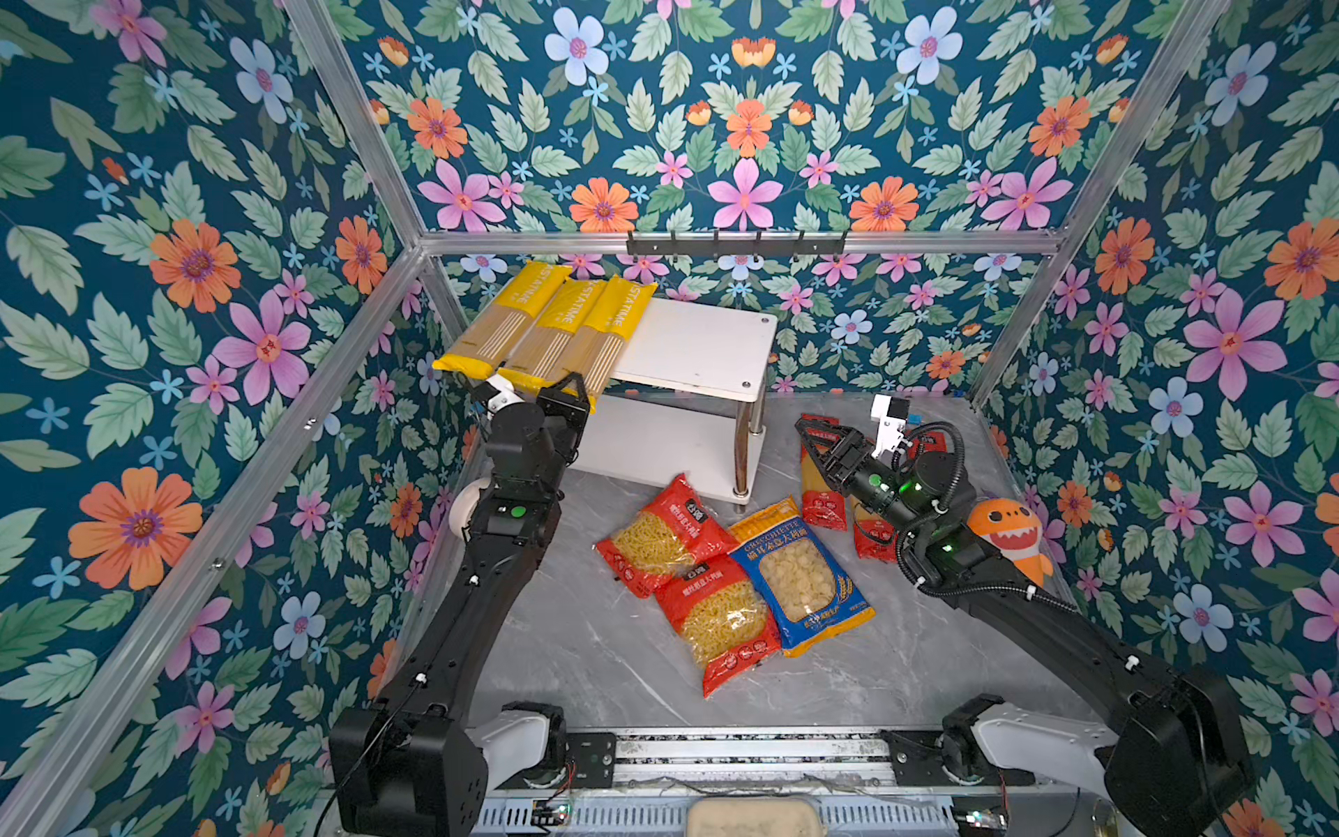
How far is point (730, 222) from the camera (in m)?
0.936
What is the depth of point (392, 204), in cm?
88.2
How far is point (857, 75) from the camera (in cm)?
75.4
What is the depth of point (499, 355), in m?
0.789
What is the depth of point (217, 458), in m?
0.594
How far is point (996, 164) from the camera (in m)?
0.854
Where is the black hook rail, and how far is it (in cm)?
(834, 247), 93.7 cm
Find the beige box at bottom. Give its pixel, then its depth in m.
(706, 816), 0.674 m
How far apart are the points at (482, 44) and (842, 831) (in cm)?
120.9
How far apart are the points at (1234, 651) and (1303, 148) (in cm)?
61.5
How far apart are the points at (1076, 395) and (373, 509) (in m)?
1.276
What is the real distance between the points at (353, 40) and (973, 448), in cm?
129.0
